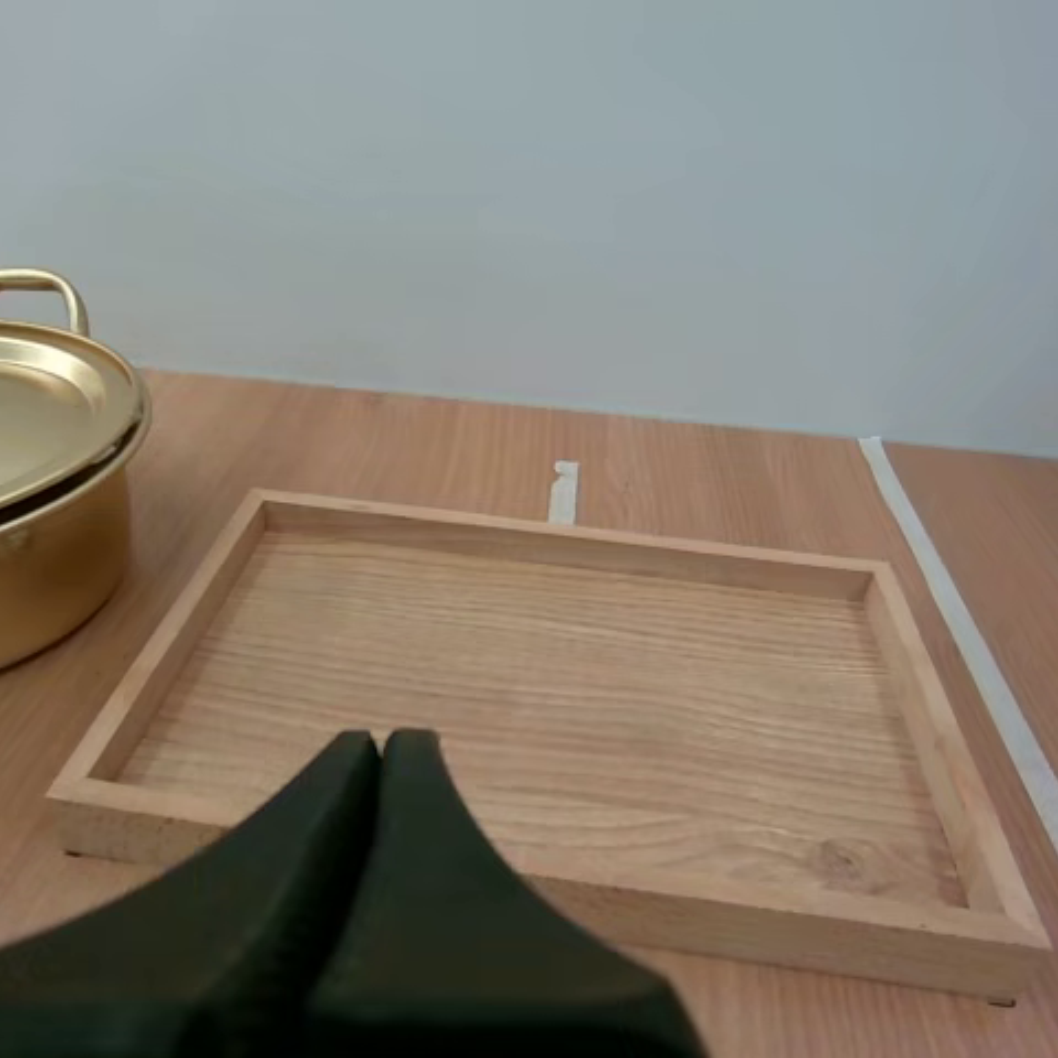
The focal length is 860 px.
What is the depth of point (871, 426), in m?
0.462
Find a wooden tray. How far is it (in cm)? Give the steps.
Location: (704, 737)
Edges: (135, 660), (981, 787)
Size in pixels = sqrt((981 - 135)^2 + (787 - 660)^2) = 855 px
Actual size ≈ 26.1 cm
Distance = focal length * actual size / size in pixels = 860 * 26.1 / 855 = 26.3 cm
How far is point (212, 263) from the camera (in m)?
0.459
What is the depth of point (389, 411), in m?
0.472
